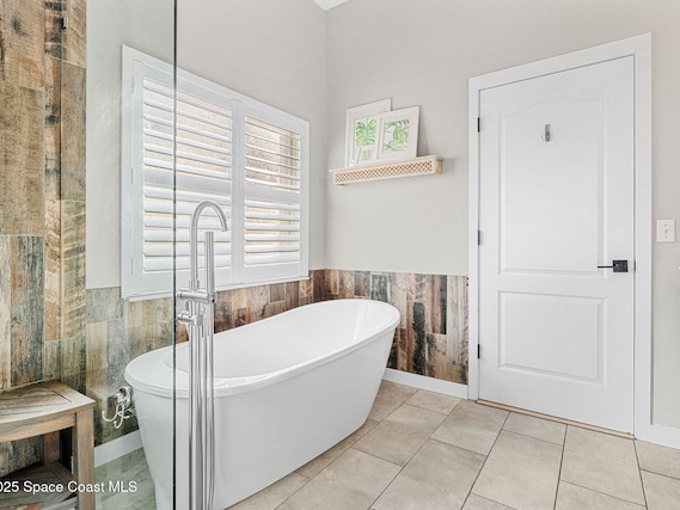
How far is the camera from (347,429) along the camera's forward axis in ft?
6.72

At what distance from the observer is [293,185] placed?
3013 millimetres

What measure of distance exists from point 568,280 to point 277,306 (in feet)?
6.44

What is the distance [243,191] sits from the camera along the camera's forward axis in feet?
8.51

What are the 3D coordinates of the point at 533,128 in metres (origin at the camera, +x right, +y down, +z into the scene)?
(1.21, -0.79, 2.30)

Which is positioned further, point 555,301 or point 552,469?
point 555,301

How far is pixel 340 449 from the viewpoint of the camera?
6.51 feet

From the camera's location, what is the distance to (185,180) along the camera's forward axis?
2.26m

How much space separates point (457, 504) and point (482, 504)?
0.11 m

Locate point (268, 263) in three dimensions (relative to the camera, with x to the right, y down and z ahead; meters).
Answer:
(-0.52, 0.06, 2.77)

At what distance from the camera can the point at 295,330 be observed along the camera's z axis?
8.68 feet

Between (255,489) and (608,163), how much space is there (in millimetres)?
2453

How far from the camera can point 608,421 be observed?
6.86 ft

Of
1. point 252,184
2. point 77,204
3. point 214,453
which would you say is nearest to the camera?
point 77,204

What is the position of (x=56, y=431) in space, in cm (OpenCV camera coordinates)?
(-63, 39, 87)

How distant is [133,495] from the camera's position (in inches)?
38.0

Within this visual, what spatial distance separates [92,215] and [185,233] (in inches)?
51.5

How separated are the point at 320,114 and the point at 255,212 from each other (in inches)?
45.8

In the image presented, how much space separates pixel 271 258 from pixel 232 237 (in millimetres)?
377

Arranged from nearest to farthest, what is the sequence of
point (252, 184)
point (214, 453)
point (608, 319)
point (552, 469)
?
1. point (214, 453)
2. point (552, 469)
3. point (608, 319)
4. point (252, 184)

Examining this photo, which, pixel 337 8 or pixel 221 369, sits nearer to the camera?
pixel 221 369

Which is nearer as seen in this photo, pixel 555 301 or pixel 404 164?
pixel 555 301

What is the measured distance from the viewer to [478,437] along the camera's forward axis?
6.81 ft
